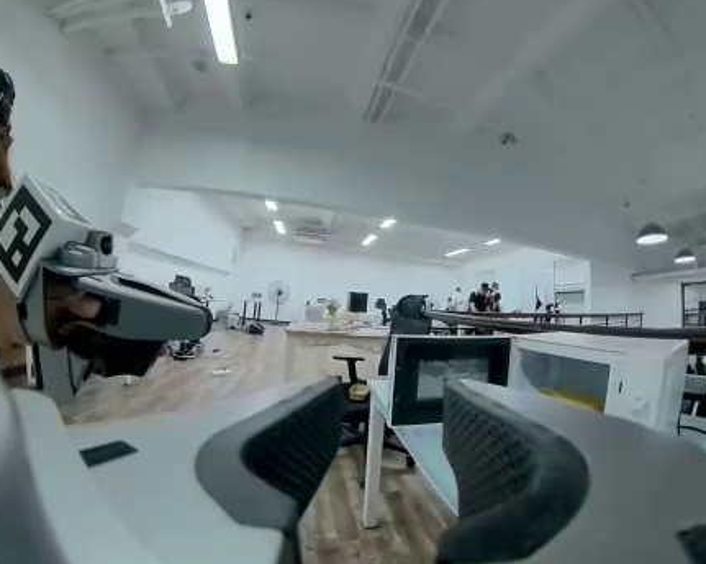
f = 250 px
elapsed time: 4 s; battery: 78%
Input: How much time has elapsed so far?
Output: 4 seconds
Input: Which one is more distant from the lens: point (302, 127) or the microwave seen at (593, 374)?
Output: point (302, 127)
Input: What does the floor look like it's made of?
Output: Wood or wood-look planks
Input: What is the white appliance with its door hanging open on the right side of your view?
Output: It is a microwave.
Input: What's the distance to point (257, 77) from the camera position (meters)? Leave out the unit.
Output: 2.20
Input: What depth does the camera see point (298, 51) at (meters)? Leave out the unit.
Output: 1.84
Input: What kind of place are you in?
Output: A large indoor office or workshop space
